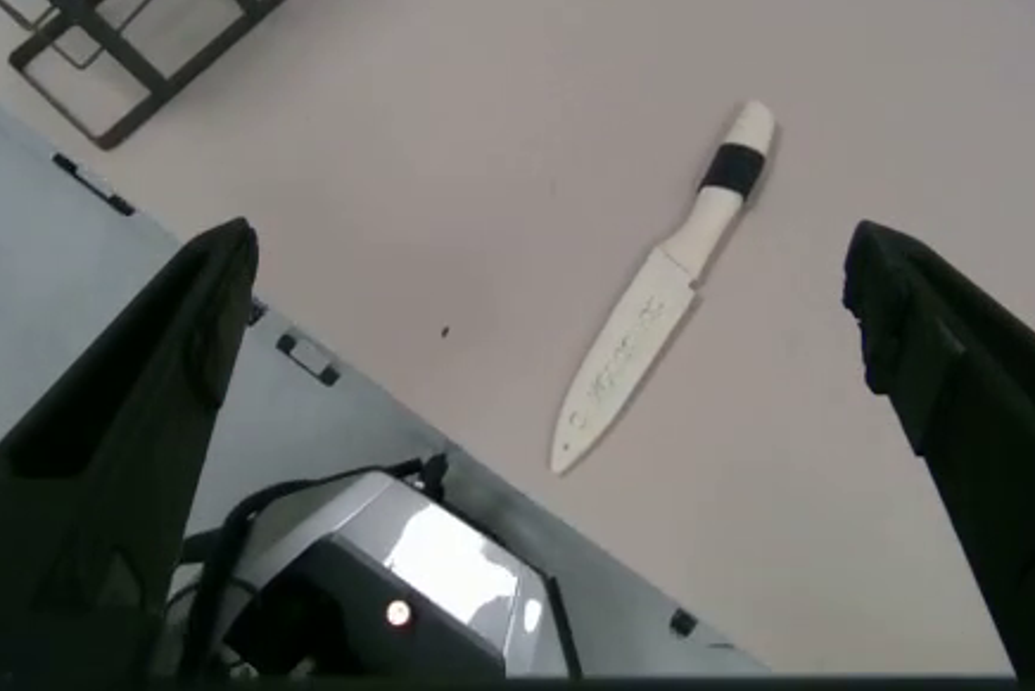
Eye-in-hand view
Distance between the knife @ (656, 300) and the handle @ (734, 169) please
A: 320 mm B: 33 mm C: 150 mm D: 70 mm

D: 70 mm

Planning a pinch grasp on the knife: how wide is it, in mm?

27 mm

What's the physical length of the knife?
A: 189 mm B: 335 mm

A: 189 mm

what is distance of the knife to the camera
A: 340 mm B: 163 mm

A: 340 mm

